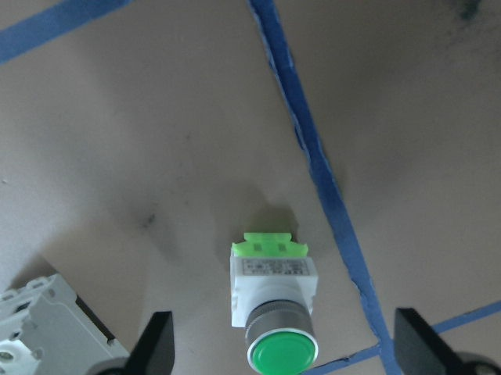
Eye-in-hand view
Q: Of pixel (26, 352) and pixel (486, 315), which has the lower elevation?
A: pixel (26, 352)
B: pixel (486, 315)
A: B: pixel (486, 315)
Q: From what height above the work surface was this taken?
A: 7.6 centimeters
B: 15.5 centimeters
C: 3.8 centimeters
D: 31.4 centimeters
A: B: 15.5 centimeters
